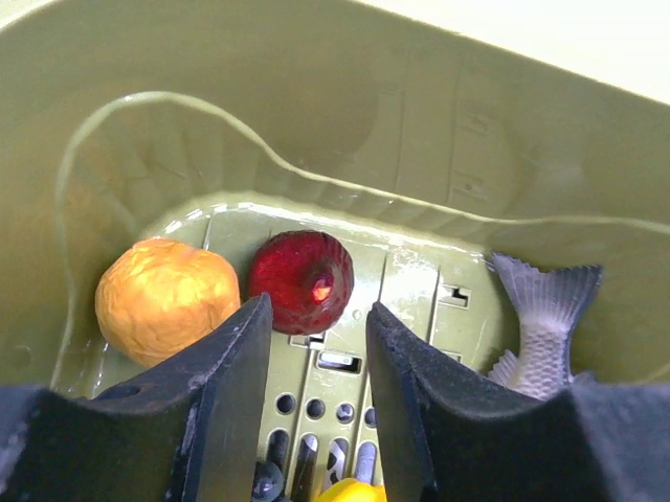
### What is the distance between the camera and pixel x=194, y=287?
172 mm

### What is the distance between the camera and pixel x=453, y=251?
255 mm

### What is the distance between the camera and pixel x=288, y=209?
238 mm

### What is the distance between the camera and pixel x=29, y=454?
34 mm

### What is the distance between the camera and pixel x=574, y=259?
223 mm

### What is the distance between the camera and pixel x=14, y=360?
137 mm

